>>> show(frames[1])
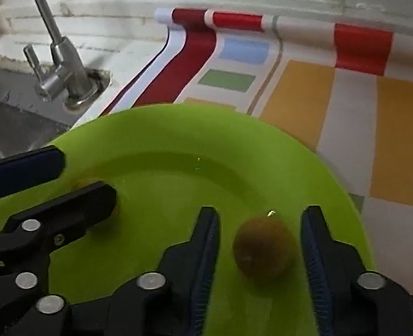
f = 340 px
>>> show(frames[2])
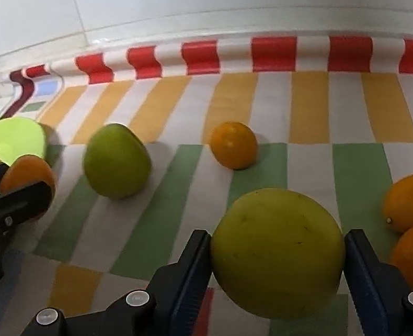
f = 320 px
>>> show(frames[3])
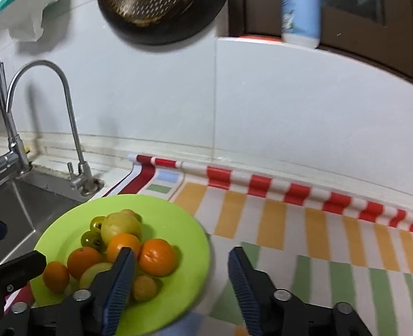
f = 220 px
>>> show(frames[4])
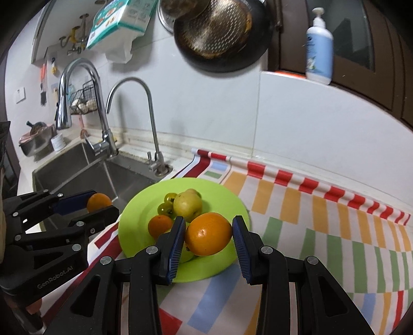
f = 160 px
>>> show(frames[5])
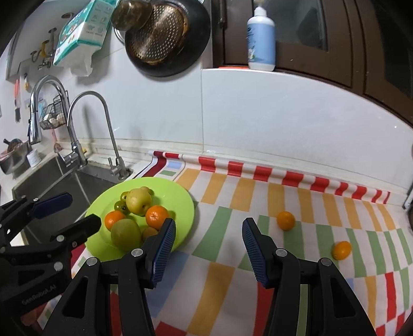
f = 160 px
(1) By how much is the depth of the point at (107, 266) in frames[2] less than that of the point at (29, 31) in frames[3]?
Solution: 12.0 cm
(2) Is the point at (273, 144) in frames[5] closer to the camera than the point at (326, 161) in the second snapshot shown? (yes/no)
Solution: No
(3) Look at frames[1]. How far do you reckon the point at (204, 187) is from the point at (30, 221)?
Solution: 10.1 cm
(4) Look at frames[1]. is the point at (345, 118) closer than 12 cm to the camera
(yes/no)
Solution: No
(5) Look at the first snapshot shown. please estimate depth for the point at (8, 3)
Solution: 41.1 cm
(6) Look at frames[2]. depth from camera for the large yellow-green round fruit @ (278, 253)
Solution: 9.7 cm
